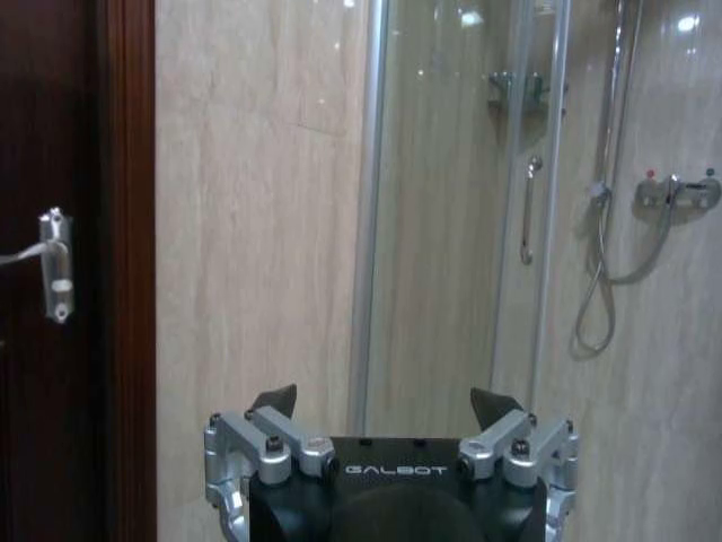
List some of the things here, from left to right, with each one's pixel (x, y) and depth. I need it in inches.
1. dark wooden door: [53, 412]; 25.3 in
2. glass shower door: [468, 95]; 31.0 in
3. glass shower door: [542, 31]; 26.9 in
4. silver shower hose: [601, 277]; 50.7 in

